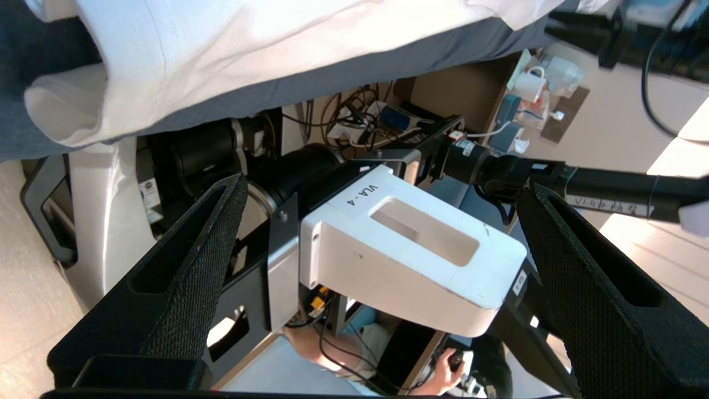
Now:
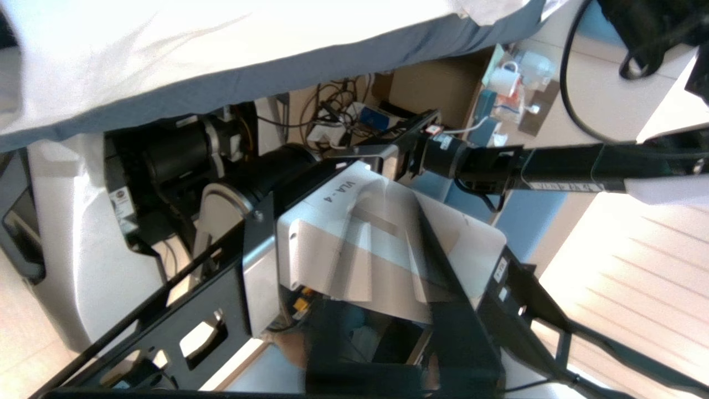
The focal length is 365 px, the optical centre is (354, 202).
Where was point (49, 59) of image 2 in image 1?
[130, 87]
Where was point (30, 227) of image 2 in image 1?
[65, 214]
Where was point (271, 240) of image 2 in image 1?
[295, 240]
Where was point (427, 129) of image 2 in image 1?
[450, 135]
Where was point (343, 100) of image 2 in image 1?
[365, 98]
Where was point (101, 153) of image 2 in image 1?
[133, 145]
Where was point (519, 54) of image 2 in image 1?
[546, 59]
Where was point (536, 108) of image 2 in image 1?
[560, 115]
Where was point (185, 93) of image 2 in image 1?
[227, 101]
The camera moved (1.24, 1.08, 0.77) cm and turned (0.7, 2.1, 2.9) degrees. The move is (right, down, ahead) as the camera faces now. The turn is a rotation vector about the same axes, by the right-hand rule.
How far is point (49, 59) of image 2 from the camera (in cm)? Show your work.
Same point in image 1: (130, 87)
Lens distortion: small
With the camera's turn undone = (130, 87) rotated by (-0.7, -2.1, -2.9) degrees = (106, 101)
Disparity in x = 106 - 49 = 57 px
Pixels from centre = 106 - 354 = -248 px
Depth = (focal length · move right - pixels from centre · move ahead) / disparity = (365 · 1.24 - (-248) · 0.77) / 57 = (452.6 - (-190.96)) / 57 = 643.56 / 57 = 11.3 cm
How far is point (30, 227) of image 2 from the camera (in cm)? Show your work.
Same point in image 1: (65, 214)
Lens distortion: small
With the camera's turn undone = (65, 214) rotated by (-0.7, -2.1, -2.9) degrees = (43, 234)
Disparity in x = 43 - 30 = 13 px
Pixels from centre = 43 - 354 = -311 px
Depth = (focal length · move right - pixels from centre · move ahead) / disparity = (365 · 1.24 - (-311) · 0.77) / 13 = (452.6 - (-239.47)) / 13 = 692.07 / 13 = 53.2 cm
